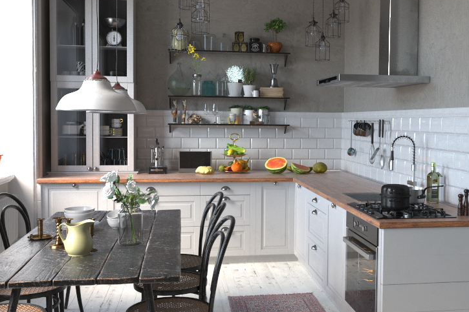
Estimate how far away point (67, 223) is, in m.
2.966
